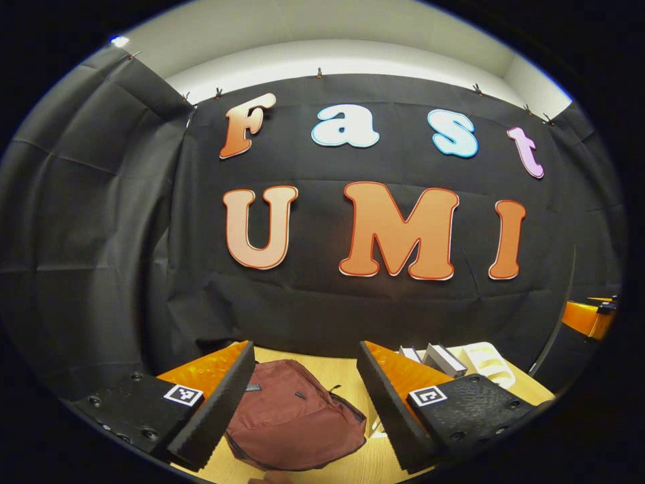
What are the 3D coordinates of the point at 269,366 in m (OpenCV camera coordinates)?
(-0.145, 0.411, 0.512)

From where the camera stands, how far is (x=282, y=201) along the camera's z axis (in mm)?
677

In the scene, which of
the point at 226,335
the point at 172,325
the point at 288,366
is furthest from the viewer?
the point at 226,335

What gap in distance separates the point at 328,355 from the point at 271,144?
0.922m

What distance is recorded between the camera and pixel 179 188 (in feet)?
2.256

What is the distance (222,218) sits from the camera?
741 millimetres

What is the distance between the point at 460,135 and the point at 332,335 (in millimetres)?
944

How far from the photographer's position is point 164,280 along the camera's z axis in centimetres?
61.7

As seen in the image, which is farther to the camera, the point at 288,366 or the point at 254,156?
the point at 254,156

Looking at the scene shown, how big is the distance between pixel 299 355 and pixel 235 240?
0.560 m

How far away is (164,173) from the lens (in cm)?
63.7

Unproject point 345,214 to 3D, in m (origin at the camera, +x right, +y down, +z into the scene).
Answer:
(0.073, -0.096, 0.658)

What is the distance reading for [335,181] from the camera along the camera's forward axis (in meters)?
0.659

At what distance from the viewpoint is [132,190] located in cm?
52.5

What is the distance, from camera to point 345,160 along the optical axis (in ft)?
2.144

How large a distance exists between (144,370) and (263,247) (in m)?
0.735

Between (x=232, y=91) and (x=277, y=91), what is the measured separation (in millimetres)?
254

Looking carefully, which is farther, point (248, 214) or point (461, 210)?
point (248, 214)

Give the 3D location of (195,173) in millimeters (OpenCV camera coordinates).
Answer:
(-519, -330, 734)

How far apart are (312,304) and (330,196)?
1.330 ft

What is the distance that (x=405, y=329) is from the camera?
65.7 centimetres

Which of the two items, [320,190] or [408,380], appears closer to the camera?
[408,380]

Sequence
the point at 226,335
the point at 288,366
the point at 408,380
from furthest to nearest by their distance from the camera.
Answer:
the point at 226,335, the point at 288,366, the point at 408,380
